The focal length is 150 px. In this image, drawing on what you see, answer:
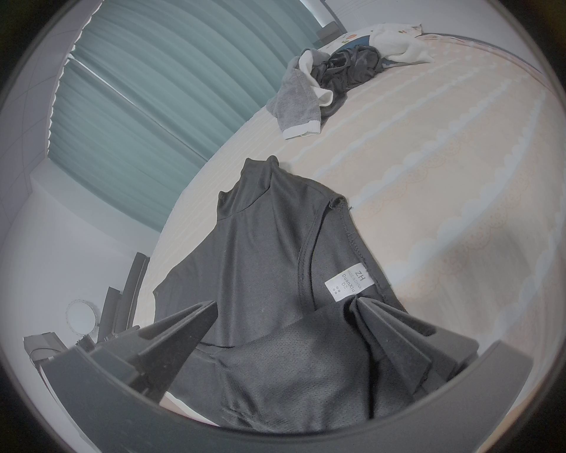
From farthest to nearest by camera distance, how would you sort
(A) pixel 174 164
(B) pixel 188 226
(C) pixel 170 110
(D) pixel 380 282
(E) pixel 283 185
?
(A) pixel 174 164
(C) pixel 170 110
(B) pixel 188 226
(E) pixel 283 185
(D) pixel 380 282

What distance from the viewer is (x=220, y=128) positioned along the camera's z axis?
127.9cm

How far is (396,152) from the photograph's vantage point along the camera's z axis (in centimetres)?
13.4

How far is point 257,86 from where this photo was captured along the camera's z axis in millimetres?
1058

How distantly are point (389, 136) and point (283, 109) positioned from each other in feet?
0.783

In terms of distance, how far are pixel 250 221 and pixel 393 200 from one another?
19.2 centimetres

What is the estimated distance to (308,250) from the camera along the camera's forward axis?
0.479 feet

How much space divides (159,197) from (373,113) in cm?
240.1

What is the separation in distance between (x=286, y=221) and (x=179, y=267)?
0.341 m

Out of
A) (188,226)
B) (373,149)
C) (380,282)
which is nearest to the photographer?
(380,282)

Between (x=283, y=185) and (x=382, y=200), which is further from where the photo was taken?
(x=283, y=185)

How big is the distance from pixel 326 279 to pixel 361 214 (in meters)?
0.068

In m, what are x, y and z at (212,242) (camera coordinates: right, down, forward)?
(-0.137, 0.031, 0.283)

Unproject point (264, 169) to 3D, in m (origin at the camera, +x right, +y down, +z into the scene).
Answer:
(-0.032, -0.101, 0.259)

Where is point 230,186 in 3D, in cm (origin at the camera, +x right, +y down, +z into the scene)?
(-13.9, -10.7, 39.4)

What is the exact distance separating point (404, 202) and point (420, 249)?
0.044 m

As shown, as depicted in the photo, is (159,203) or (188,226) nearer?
(188,226)

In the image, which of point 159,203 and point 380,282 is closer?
point 380,282

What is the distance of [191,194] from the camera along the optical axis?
2.735 feet

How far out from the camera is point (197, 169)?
1551 millimetres

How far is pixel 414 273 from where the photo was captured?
0.084m

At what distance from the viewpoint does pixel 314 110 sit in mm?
241

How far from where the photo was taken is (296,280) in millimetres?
140
